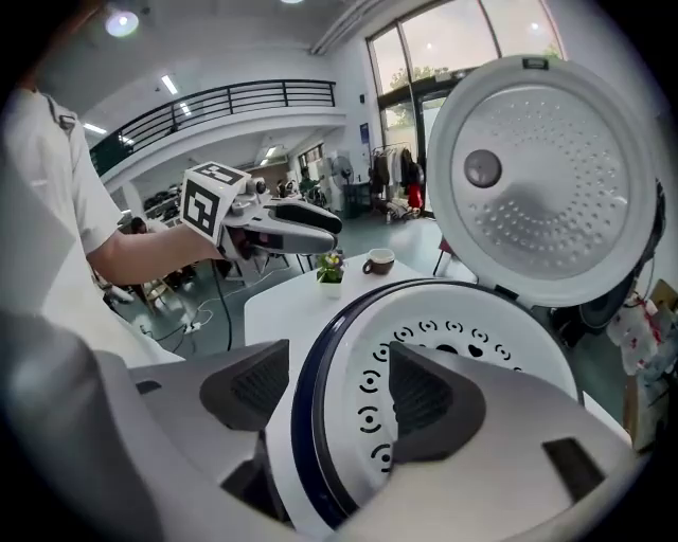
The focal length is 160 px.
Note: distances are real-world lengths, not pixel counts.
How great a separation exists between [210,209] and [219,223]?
20 mm

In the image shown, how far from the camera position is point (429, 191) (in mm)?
186

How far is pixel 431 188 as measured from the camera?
0.184 metres

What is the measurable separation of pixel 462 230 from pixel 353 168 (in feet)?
15.024

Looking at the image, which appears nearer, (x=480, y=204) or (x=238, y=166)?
(x=480, y=204)

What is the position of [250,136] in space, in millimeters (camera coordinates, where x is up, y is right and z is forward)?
(3147, -2153, 2968)

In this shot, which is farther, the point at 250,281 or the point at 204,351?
the point at 250,281

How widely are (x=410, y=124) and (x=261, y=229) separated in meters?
3.807

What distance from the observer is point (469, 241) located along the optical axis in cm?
17.1

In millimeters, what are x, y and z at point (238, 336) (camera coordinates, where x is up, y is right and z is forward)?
(-663, -935, 1282)

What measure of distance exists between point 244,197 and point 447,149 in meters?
0.259

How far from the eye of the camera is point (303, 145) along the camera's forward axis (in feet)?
16.332

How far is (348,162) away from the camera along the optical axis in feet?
12.931

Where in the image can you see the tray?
(498, 348)

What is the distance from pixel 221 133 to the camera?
7.330 ft

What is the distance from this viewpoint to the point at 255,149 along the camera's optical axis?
4175 millimetres

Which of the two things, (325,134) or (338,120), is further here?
(325,134)

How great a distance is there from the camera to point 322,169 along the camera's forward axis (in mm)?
4464
